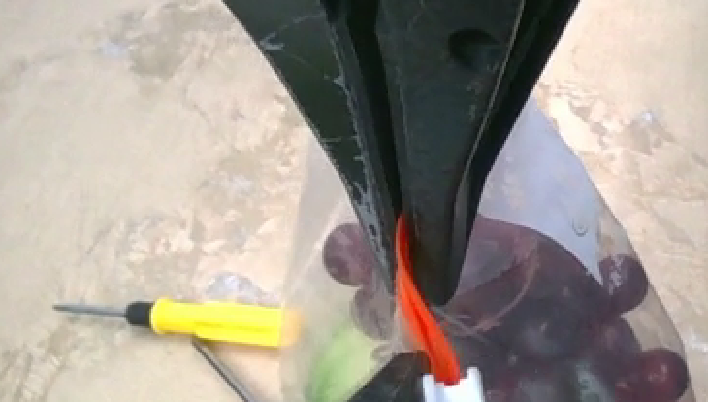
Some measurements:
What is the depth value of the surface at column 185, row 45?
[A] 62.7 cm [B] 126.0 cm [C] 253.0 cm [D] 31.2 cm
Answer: [A]
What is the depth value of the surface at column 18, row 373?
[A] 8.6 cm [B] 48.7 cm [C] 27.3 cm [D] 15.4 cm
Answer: [B]
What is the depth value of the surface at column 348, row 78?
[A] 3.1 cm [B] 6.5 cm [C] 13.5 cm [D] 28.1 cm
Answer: [C]
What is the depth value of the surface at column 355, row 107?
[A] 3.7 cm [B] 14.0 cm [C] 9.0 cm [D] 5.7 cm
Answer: [B]
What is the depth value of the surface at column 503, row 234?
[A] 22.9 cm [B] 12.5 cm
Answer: [A]
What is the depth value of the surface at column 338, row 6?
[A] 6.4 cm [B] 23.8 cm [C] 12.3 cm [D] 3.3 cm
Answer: [C]
